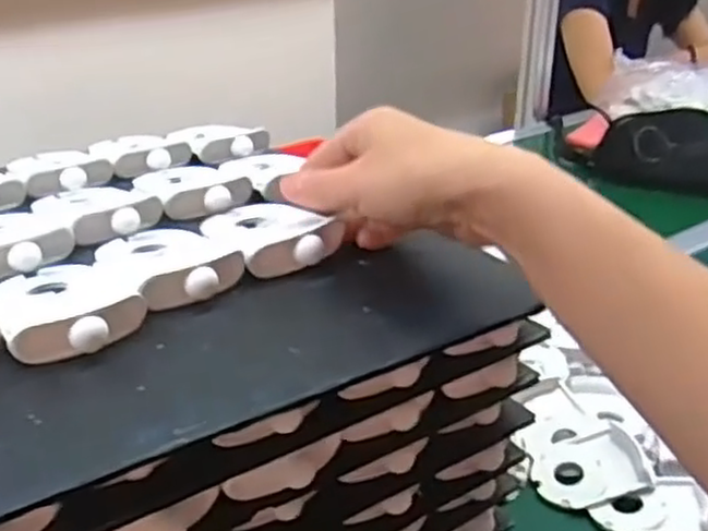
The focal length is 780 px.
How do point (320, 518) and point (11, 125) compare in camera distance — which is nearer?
point (320, 518)

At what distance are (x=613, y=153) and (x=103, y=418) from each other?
106.2 cm

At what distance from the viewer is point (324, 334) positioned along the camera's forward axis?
0.345 m

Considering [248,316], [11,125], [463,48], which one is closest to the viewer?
[248,316]

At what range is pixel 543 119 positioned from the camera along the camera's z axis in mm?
1454

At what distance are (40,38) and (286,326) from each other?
124.3cm

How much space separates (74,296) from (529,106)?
4.037 feet

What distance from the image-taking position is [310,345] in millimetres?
337

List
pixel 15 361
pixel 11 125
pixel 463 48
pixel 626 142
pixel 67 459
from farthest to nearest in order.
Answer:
pixel 463 48 > pixel 11 125 > pixel 626 142 > pixel 15 361 > pixel 67 459

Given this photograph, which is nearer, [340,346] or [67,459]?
[67,459]

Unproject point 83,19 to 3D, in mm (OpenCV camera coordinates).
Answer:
(-498, -454, 1404)

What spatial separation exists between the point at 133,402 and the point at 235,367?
44mm

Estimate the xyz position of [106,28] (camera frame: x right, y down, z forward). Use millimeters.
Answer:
(-463, -442, 1427)

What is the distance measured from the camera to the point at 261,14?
1.470 m

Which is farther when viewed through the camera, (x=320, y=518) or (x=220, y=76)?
(x=220, y=76)

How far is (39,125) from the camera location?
141.6cm

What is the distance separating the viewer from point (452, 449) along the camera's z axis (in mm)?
412

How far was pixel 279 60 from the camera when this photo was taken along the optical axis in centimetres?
150.9

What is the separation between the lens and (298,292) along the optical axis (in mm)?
379

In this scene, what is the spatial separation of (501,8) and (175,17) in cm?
119.1

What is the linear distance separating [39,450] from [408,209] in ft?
0.595

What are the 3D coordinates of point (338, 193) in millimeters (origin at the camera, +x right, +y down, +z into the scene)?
(-8, -35, 380)

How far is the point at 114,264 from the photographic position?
0.384 m
